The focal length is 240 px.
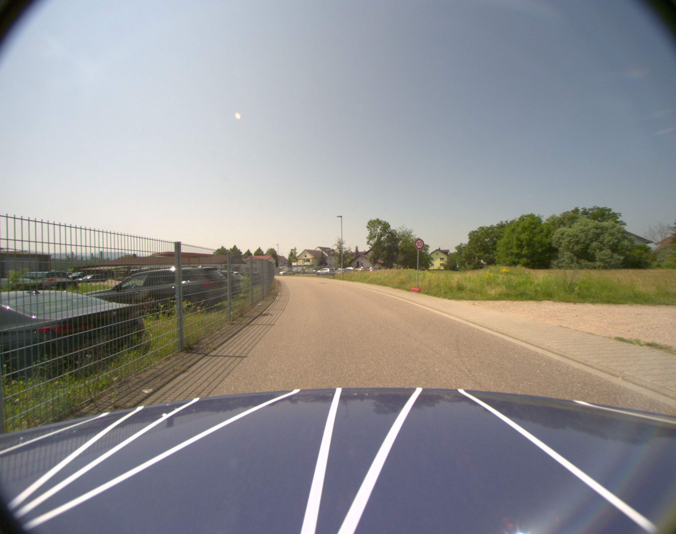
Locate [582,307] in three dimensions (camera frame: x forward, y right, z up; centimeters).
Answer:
(846, 867, -136)

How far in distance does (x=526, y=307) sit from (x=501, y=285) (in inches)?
89.5

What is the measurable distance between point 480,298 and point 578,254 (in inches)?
1826

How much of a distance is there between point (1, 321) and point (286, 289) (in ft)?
56.9

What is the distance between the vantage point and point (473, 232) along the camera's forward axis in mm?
56522

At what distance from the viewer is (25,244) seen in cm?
231

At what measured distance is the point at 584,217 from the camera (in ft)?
151

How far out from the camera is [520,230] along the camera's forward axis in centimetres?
4391

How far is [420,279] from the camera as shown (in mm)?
15777

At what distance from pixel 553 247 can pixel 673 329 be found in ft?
181

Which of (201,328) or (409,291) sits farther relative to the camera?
(409,291)

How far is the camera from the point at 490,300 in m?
9.34

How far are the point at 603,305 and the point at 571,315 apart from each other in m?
3.01

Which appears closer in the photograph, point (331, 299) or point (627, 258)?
point (331, 299)

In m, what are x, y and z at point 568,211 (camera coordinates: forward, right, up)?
(49.87, 48.17, 12.16)

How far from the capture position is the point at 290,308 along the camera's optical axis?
10395 millimetres

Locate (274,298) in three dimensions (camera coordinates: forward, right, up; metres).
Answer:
(12.92, -3.51, -1.59)

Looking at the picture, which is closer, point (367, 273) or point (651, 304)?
point (651, 304)

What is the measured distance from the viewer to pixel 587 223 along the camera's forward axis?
39879 millimetres

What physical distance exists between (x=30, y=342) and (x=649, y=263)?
220ft

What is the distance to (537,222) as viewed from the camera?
44976 millimetres

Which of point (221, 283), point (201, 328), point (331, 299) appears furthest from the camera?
point (331, 299)

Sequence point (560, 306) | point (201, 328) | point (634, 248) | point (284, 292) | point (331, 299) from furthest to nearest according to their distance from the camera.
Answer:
1. point (634, 248)
2. point (284, 292)
3. point (331, 299)
4. point (560, 306)
5. point (201, 328)
